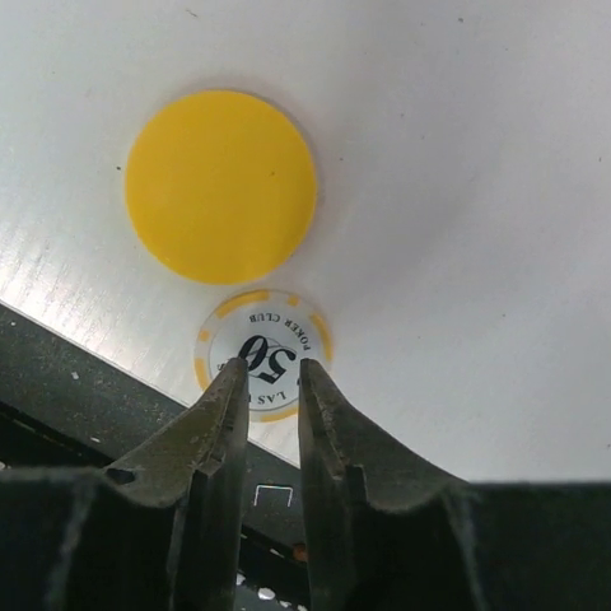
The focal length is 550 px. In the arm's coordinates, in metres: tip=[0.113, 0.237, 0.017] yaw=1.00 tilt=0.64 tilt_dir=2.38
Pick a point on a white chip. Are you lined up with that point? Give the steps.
White chip: at (264, 344)
Going straight down, the gripper lands at: (268, 354)
Error right in the picture ≈ -0.001 m
Error up in the picture ≈ 0.003 m
Picture right, in the arm's axes = (cos(yaw), sin(yaw)) = (cos(1.00), sin(1.00)) = (0.540, 0.841)
Picture up, in the arm's axes = (-sin(yaw), cos(yaw)) = (-0.841, 0.540)
Move = error right × picture right + error up × picture up = -0.001 × (0.540, 0.841) + 0.003 × (-0.841, 0.540) = (-0.003, 0.001) m
Target = tip + move = (0.113, 0.237) + (-0.003, 0.001) = (0.110, 0.238) m
Length of the move = √((-0.003)² + 0.001²) = 0.003 m
Lined up (within 0.02 m)? 0.003 < 0.02, so yes
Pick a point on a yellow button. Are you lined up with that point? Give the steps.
Yellow button: at (220, 185)
Going straight down, the gripper lands at: (268, 354)
Error right in the picture ≈ -0.012 m
Error up in the picture ≈ 0.049 m
Picture right, in the arm's axes = (cos(yaw), sin(yaw)) = (cos(1.00), sin(1.00)) = (0.540, 0.841)
Picture up, in the arm's axes = (-sin(yaw), cos(yaw)) = (-0.841, 0.540)
Move = error right × picture right + error up × picture up = -0.012 × (0.540, 0.841) + 0.049 × (-0.841, 0.540) = (-0.048, 0.016) m
Target = tip + move = (0.113, 0.237) + (-0.048, 0.016) = (0.065, 0.253) m
Length of the move = √((-0.048)² + 0.016²) = 0.051 m
Lined up (within 0.02 m)? 0.051 ≥ 0.02, so no
